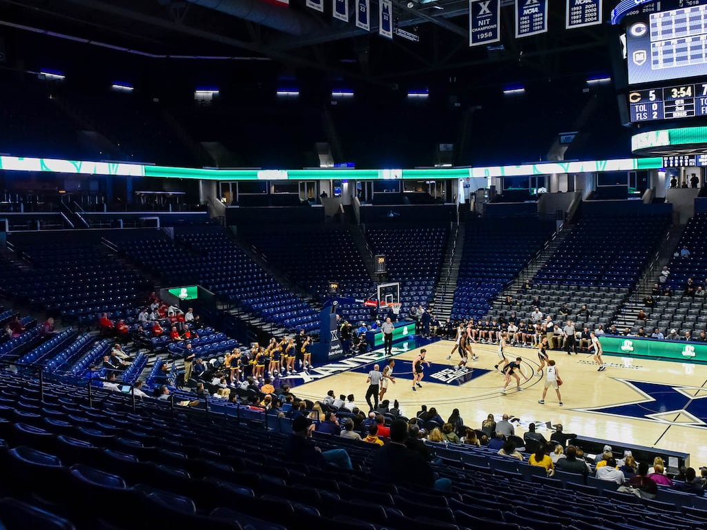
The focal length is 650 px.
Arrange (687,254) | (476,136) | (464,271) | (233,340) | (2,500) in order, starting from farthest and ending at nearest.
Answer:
(476,136), (464,271), (687,254), (233,340), (2,500)

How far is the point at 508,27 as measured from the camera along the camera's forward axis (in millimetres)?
33874

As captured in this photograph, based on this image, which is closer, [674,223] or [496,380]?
[496,380]

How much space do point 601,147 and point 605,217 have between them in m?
4.42

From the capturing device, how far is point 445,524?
13.5 feet

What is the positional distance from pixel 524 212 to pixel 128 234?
23771 mm

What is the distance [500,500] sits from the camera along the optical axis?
733 centimetres

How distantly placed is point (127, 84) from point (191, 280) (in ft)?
59.5

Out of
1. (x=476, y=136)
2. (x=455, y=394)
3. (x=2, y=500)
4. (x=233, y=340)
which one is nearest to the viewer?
(x=2, y=500)

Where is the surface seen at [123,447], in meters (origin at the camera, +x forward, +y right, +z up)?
(5.91, -2.07, -1.64)

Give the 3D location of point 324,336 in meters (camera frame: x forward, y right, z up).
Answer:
(25.92, -1.16, -2.86)

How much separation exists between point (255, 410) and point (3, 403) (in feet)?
23.6

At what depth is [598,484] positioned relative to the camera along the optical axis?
10411 mm

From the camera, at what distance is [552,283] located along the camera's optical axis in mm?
32569

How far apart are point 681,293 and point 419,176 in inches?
715

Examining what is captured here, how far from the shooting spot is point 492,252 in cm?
3717

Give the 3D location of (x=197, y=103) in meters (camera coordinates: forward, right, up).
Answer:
(42.35, -10.24, 10.58)

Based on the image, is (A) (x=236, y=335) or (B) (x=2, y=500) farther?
(A) (x=236, y=335)

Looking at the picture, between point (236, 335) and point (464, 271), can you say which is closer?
point (236, 335)

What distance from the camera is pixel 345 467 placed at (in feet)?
26.0

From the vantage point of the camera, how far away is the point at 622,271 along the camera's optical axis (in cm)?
3141

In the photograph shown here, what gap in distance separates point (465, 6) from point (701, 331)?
16.3 meters

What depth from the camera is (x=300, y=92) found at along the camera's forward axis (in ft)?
146
